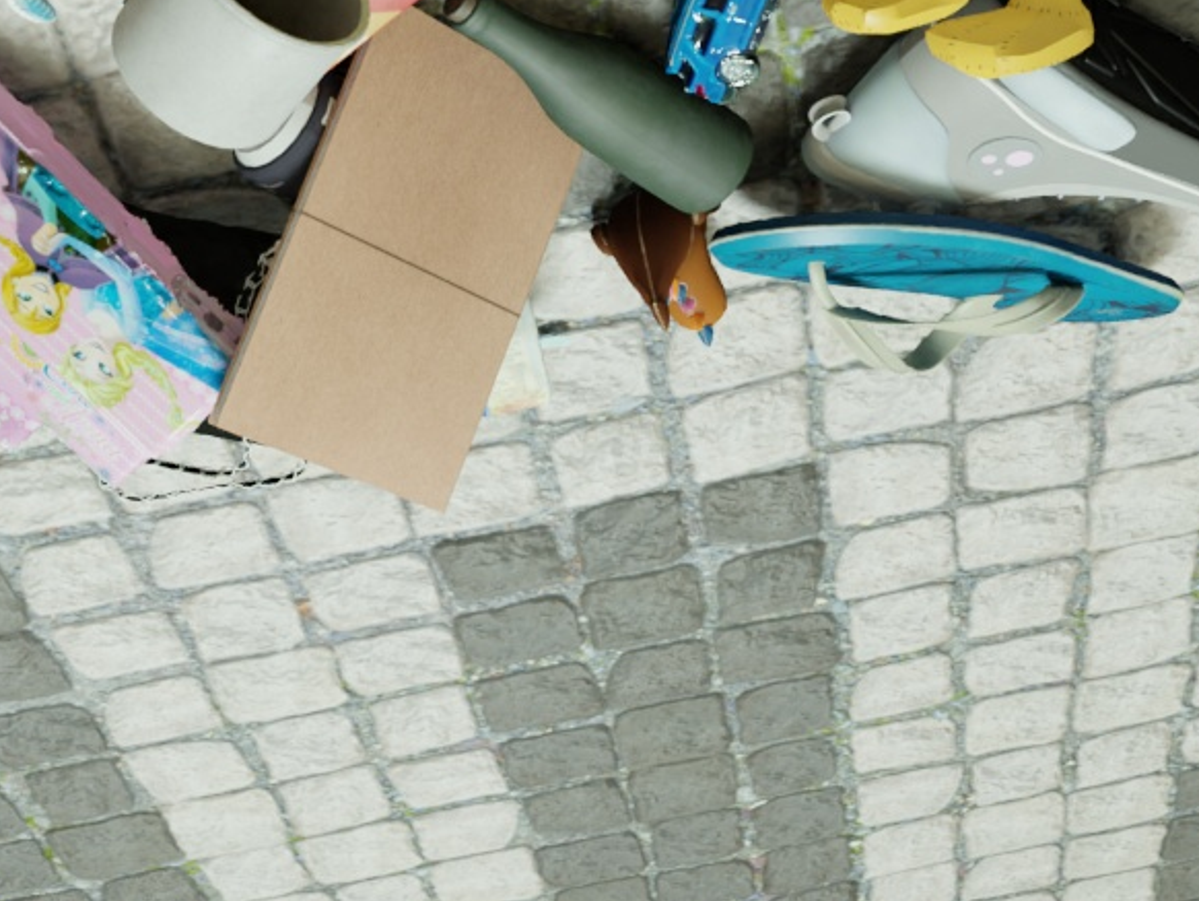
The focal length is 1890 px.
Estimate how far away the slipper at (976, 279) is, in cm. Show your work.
Opposite edges: (747, 274), (1160, 274)
Real size parallel to the image plane ≈ 21.2 cm
Size in the image = 1160 - 747 = 413 px
Depth = focal length * real size / size in the image = 1890 * 21.2 / 413 = 97.0 cm
